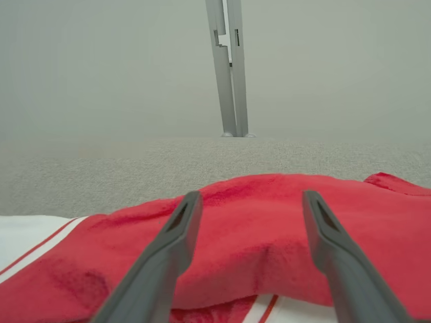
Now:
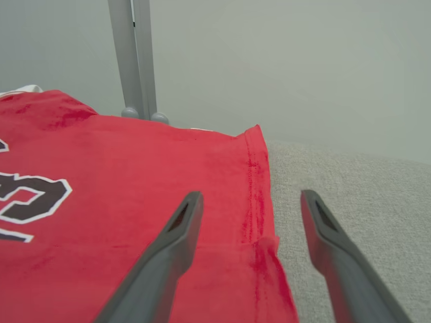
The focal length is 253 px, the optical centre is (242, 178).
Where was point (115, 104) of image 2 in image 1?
[215, 131]
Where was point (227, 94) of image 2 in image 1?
[304, 109]
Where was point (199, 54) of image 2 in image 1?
[281, 81]
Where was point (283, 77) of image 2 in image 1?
[353, 88]
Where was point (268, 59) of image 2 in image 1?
[339, 76]
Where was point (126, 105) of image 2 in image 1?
[224, 130]
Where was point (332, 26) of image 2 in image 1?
[393, 40]
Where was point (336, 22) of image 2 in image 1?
[396, 37]
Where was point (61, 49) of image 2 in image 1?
[177, 93]
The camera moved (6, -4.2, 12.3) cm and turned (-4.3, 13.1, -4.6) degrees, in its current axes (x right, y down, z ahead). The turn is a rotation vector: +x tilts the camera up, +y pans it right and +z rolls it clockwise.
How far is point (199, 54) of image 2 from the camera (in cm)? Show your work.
Same point in image 1: (281, 81)
Lens distortion: small
Without the rotation = (281, 81) rotated by (4.3, -13.1, 4.6) degrees = (232, 61)
Shift in x = 232 - 199 = 33 px
Pixels from centre = 232 - 242 = -10 px
Depth = (focal length · move right - pixels from centre · move ahead) / shift = (253 · 6 - (-10) · 12.3) / 33 = (1518 - (-123)) / 33 = 1641 / 33 = 49.7 cm
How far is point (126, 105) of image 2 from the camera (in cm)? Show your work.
Same point in image 1: (224, 130)
Lens distortion: small
Without the rotation = (224, 130) rotated by (4.3, -13.1, 4.6) degrees = (168, 104)
Shift in x = 168 - 126 = 42 px
Pixels from centre = 168 - 242 = -74 px
Depth = (focal length · move right - pixels from centre · move ahead) / shift = (253 · 6 - (-74) · 12.3) / 42 = (1518 - (-910.2)) / 42 = 2428.2 / 42 = 57.8 cm
